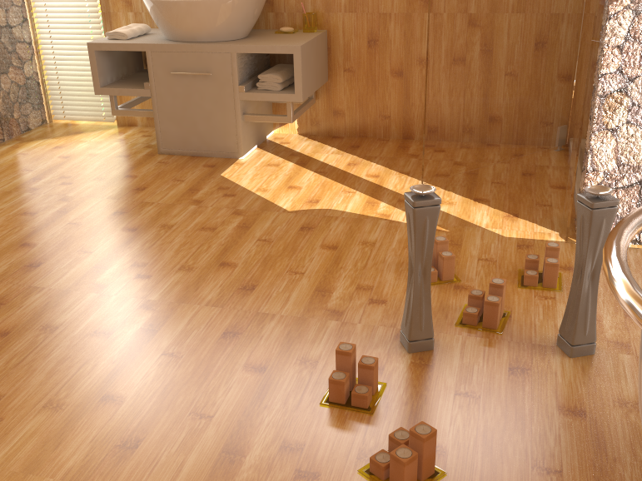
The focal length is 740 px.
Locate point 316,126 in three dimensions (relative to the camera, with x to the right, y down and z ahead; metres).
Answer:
(-0.02, -0.64, 4.15)

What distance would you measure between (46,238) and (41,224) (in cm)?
17

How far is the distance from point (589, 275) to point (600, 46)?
902 millimetres

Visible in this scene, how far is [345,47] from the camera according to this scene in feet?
12.9

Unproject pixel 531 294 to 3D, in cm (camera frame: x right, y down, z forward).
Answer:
(68, 17, 240)

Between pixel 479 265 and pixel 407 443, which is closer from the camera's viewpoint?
pixel 407 443

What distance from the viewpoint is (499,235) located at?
9.28ft

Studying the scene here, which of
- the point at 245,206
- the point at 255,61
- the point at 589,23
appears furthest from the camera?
the point at 255,61

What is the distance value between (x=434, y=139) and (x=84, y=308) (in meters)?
1.68

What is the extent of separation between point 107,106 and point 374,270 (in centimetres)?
253

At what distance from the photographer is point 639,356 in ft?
4.59

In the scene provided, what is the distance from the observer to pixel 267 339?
2176 mm

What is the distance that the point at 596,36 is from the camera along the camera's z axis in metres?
2.46

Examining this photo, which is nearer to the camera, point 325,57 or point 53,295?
point 53,295

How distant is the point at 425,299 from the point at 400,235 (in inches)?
32.6

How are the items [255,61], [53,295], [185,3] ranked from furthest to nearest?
[255,61]
[185,3]
[53,295]

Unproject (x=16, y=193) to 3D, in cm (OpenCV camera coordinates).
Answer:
(-141, -22, 340)

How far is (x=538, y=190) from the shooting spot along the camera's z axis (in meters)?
3.27

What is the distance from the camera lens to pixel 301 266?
8.60 feet

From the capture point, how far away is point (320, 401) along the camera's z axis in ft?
6.20

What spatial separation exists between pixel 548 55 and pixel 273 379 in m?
2.30

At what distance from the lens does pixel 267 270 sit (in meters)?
2.60
